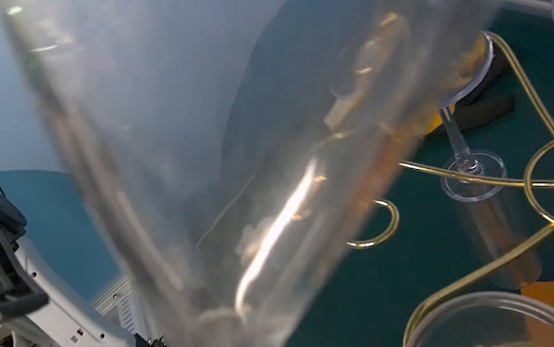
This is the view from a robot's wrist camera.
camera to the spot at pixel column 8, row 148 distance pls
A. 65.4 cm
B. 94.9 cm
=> A
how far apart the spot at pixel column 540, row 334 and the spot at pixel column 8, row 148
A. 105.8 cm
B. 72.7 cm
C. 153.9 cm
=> B
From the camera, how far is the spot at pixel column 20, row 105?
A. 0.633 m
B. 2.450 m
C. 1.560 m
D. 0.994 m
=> A
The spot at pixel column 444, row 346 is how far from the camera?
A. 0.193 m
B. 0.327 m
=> A
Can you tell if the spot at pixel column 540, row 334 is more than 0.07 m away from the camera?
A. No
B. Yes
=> B
